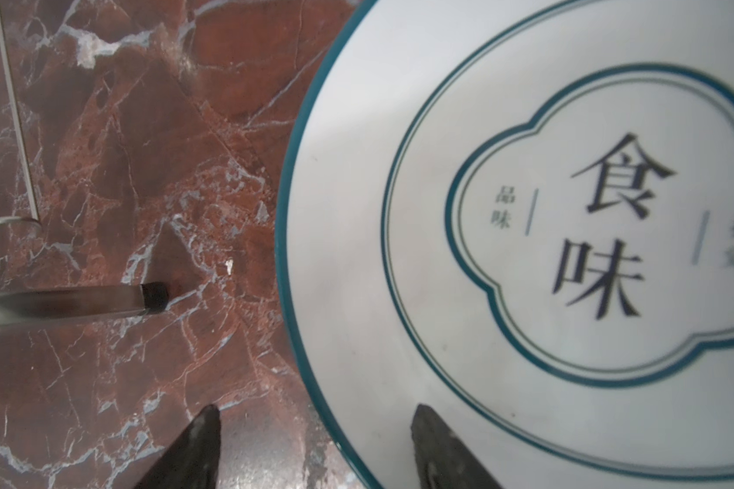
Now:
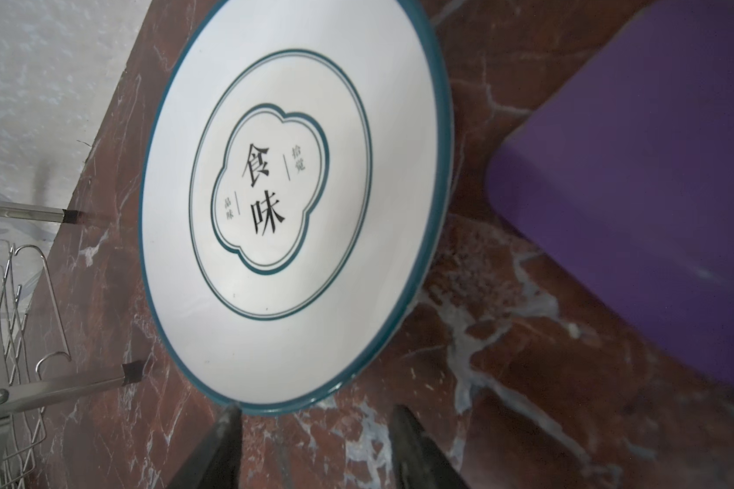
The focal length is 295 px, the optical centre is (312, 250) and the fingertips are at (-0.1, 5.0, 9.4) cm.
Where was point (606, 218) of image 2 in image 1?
out of view
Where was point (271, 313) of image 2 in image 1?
[520, 429]
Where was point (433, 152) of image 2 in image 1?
out of view
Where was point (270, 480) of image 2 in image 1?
out of view
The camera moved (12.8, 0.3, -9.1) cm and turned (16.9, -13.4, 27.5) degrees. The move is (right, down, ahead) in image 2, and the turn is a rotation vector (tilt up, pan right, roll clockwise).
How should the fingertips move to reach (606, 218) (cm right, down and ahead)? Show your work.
Match in image 1: out of view, so can't triangulate
Depth: about 7.7 cm
Right of the camera = (x - centre x) * depth / focal length = (606 - 312) * 7.7 / 295 = 7.7 cm
Down from the camera = (y - centre y) * depth / focal length = (218 - 250) * 7.7 / 295 = -0.8 cm
Offset = (right, down, depth) - fingertips = (7.7, -0.8, 7.7) - (-0.1, 5.0, 9.4) = (7.8, -5.8, -1.7) cm
If I closed now, would that point be between the fingertips? no
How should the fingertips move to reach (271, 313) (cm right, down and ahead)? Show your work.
Match in image 1: (520, 429)
Lens distortion: small
Without the rotation = (520, 429) rotated by (-16.9, 13.4, -27.5) degrees = (855, 437)
Disparity in x = 855 - 271 = 584 px
Pixels from centre = 855 - 312 = 543 px
Depth = (focal length * move right - pixels from centre * move ahead) / disparity = (295 * 12.8 - 543 * (-9.1)) / 584 = (3776 - (-4941.3)) / 584 = 8717.3 / 584 = 14.9 cm
Right of the camera: about -2.0 cm
Down from the camera: about 3.0 cm
Offset = (right, down, depth) - fingertips = (-2.0, 3.0, 14.9) - (-0.1, 5.0, 9.4) = (-1.9, -2.0, 5.5) cm
If I closed now, would that point be between the fingertips? no
